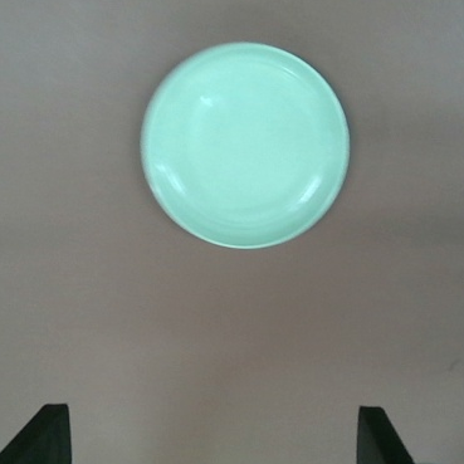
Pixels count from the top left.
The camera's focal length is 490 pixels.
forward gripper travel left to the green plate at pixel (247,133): 34.7 cm
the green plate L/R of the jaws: right
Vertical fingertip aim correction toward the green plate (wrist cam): up
